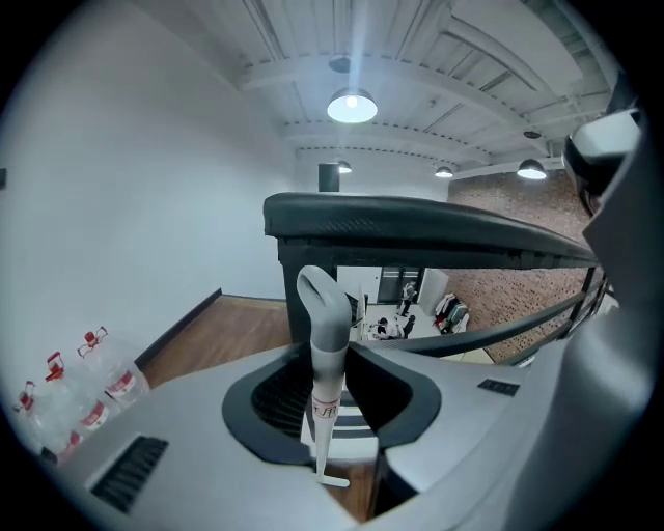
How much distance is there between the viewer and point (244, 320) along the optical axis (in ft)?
4.38

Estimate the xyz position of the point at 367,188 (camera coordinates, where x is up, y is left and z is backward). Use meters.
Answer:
(2.744, -1.366, -5.321)

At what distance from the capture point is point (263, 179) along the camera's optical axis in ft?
8.69

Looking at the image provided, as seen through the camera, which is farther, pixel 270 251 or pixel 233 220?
pixel 270 251

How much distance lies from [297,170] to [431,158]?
5130mm

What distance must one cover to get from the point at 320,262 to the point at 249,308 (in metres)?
1.65

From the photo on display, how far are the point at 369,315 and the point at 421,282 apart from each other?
3116mm

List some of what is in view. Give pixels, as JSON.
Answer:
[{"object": "broom", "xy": [330, 341]}]

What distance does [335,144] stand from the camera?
173.06 inches

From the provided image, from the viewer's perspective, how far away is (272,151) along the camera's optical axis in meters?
2.82

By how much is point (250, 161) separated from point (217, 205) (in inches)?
43.89

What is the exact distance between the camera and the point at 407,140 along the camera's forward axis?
308.5 centimetres

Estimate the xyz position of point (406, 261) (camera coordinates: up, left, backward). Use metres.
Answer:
(0.002, -0.097, -0.189)

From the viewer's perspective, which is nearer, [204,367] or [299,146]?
[204,367]

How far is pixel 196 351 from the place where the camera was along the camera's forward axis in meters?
0.92

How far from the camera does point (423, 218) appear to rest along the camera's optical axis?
0.536 ft

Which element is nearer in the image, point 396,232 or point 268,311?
point 396,232

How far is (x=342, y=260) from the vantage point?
0.618 feet
